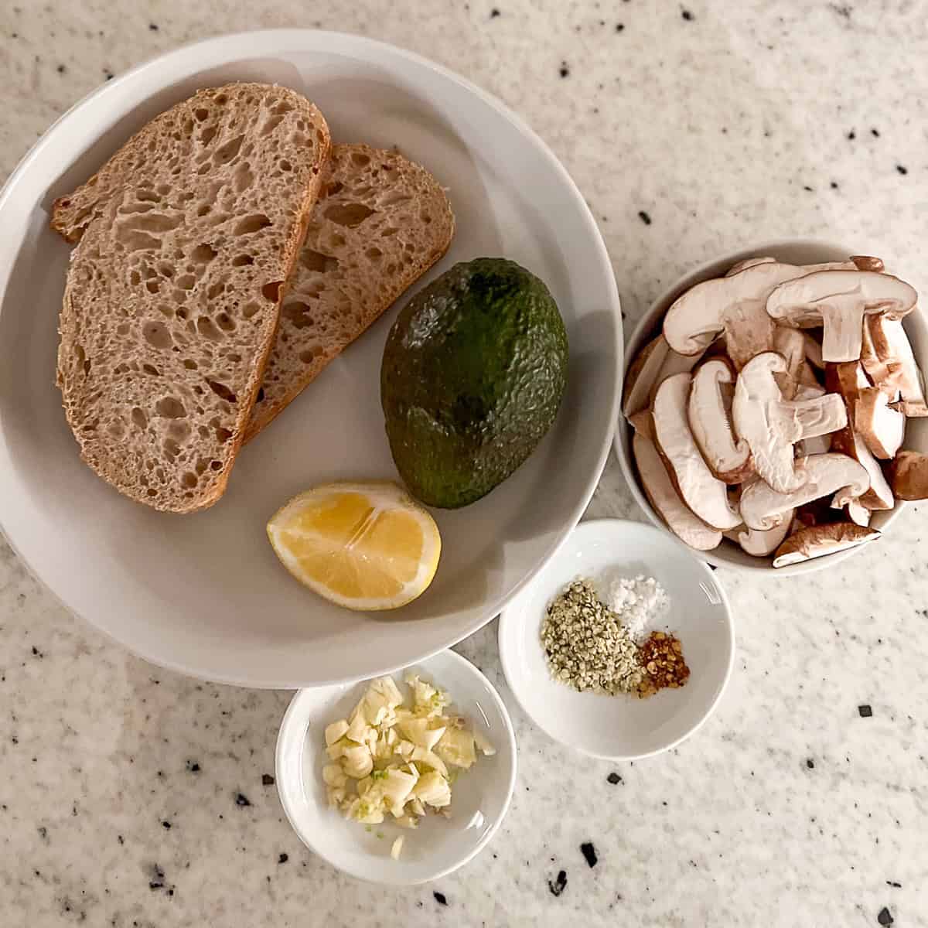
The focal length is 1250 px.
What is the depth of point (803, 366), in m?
0.465
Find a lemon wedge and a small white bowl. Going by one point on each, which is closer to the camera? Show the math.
Lemon wedge: at (358, 544), depth ≈ 46.3 cm
Small white bowl: at (432, 830), depth ≈ 51.4 cm
Compare the depths: 46.3 < 51.4
Closer to the camera: lemon wedge
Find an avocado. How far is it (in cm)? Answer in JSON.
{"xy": [472, 379], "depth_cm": 42.1}
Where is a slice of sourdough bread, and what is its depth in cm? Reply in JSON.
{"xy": [182, 288], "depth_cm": 46.7}
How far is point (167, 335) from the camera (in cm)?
47.0
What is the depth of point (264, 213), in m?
0.463
